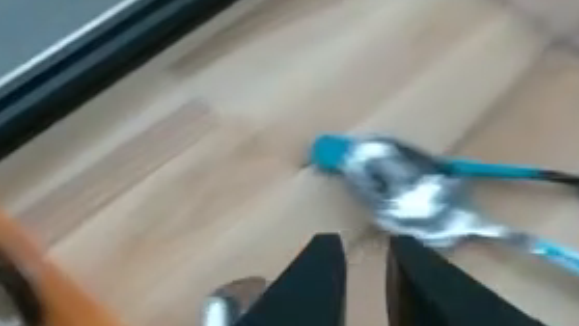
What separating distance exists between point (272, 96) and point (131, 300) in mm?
112

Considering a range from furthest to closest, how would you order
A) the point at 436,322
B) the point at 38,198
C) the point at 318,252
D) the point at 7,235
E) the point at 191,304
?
the point at 38,198, the point at 191,304, the point at 7,235, the point at 318,252, the point at 436,322

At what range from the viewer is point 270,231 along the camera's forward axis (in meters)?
0.283

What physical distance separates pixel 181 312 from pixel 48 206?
78mm

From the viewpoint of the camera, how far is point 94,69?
1.024 feet

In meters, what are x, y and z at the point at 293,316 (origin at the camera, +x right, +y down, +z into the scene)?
(0.000, 0.017, 0.076)

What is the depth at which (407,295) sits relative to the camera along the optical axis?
0.284 feet

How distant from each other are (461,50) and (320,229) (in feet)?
0.380

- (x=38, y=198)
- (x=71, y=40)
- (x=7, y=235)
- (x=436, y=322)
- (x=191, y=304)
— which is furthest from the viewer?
(x=71, y=40)

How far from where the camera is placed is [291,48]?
0.329 m

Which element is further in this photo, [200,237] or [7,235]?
[200,237]

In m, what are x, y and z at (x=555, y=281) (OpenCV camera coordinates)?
(0.106, 0.047, 0.265)

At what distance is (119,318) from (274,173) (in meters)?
0.088

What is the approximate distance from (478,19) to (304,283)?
0.911ft

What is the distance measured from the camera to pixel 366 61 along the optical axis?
323 mm

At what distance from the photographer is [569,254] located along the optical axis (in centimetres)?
26.0

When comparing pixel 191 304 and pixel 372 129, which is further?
pixel 372 129

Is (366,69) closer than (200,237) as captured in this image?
No

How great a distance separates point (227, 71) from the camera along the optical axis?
1.065 ft

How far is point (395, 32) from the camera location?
0.331 metres

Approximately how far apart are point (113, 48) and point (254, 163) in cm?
8.7

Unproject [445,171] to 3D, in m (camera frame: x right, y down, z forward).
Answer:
(0.066, 0.003, 0.285)

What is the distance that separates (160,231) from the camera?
286 millimetres
